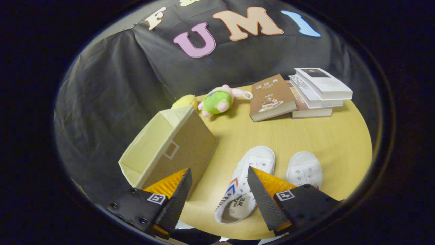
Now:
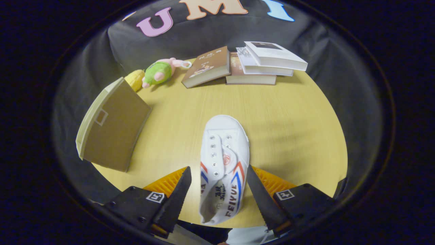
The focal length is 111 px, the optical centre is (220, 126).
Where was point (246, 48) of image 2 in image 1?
[298, 77]
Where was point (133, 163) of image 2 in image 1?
[196, 195]
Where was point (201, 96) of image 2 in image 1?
[272, 131]
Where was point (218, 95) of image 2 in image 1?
[289, 130]
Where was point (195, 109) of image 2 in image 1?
[270, 144]
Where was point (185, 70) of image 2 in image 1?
[245, 100]
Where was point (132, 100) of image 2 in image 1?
[202, 133]
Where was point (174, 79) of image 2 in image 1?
[235, 109]
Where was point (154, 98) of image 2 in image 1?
[217, 130]
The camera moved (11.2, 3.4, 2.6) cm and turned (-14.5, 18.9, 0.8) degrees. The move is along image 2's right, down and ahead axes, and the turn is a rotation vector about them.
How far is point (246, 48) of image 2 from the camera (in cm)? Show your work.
Same point in image 1: (298, 77)
Lens distortion: too large to triangulate
Depth by eye ≈ 35.5 cm
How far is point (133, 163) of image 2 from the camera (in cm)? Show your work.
Same point in image 1: (196, 195)
Lens distortion: too large to triangulate
Depth by eye ≈ 25.4 cm
